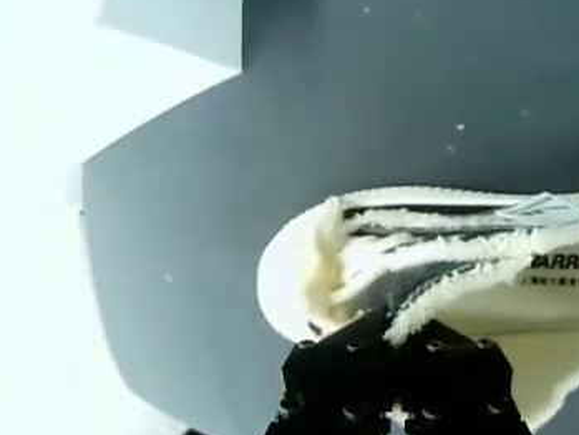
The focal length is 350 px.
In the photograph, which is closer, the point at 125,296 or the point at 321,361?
the point at 321,361

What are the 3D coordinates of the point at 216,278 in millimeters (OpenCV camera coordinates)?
(-69, 55, 314)

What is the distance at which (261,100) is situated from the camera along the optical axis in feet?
0.881

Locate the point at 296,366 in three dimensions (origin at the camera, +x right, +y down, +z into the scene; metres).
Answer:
(0.000, 0.038, 0.086)

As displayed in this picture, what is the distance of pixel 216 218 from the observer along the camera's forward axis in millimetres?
306

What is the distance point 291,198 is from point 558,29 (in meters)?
0.216

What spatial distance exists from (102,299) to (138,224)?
202mm

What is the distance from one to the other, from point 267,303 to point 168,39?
0.189m

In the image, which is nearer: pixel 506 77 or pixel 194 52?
pixel 506 77

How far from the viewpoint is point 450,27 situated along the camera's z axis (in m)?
0.180

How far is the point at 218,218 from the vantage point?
30.5 cm

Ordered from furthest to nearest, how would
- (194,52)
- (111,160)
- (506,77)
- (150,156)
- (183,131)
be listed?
(111,160), (150,156), (183,131), (194,52), (506,77)

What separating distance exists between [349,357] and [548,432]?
0.211 meters

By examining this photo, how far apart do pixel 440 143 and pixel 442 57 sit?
5.6 cm

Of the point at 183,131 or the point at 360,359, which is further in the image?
the point at 183,131

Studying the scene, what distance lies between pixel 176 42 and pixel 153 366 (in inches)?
15.34

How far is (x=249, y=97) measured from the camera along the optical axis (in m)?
0.275

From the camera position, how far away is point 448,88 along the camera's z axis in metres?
0.186

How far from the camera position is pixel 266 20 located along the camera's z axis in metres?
0.262

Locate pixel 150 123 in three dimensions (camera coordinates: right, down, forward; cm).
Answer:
(-16.1, -9.7, 36.2)

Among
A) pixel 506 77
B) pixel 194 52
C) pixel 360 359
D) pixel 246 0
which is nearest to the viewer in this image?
pixel 360 359

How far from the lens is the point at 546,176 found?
157 millimetres

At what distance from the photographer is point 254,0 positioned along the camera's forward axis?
270 mm
